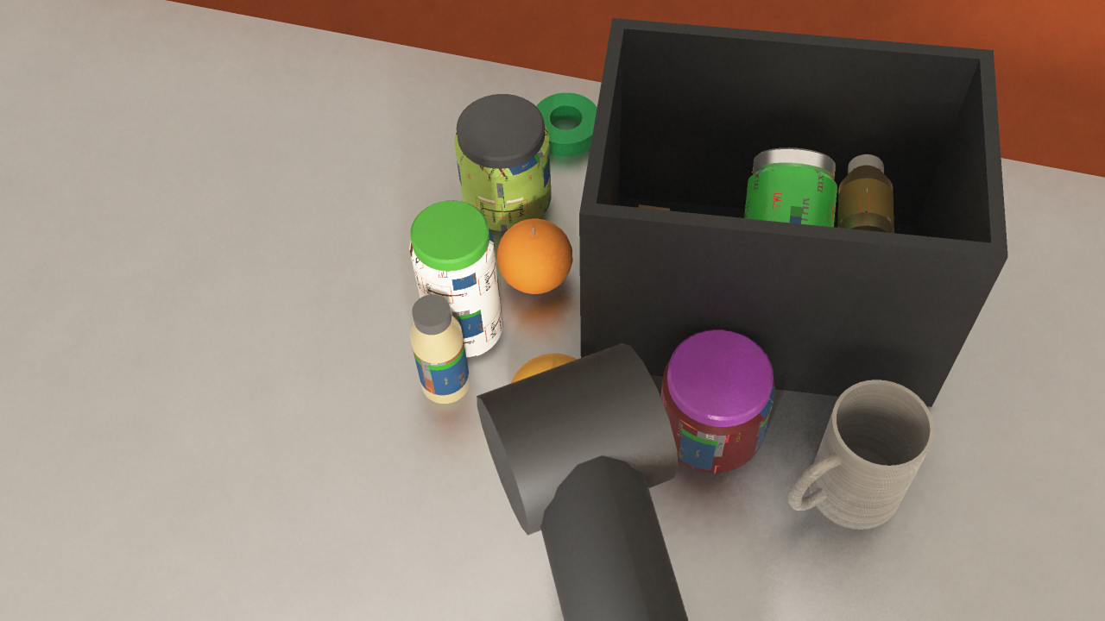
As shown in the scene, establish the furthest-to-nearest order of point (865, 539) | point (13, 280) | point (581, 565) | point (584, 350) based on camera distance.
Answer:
point (13, 280), point (584, 350), point (865, 539), point (581, 565)

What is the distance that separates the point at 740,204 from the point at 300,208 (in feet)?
1.37

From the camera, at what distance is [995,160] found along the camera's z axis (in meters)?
0.88

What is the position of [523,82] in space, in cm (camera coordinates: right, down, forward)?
(-3.0, -23.4, 123.1)

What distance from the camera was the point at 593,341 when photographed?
1007mm

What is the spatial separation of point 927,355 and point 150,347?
666 millimetres

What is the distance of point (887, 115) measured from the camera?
100.0 centimetres

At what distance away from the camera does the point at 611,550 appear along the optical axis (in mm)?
608

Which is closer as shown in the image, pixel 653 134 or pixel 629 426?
pixel 629 426

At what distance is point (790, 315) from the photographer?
0.93m

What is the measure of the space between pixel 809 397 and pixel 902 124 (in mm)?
243

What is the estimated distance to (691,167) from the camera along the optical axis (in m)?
1.09

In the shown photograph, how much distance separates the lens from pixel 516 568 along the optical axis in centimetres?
94.9

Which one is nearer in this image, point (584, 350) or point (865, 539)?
point (865, 539)

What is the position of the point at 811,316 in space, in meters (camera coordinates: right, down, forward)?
(0.201, 0.004, 0.928)

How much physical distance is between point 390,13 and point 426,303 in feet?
2.73

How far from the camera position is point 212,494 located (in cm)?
99.0
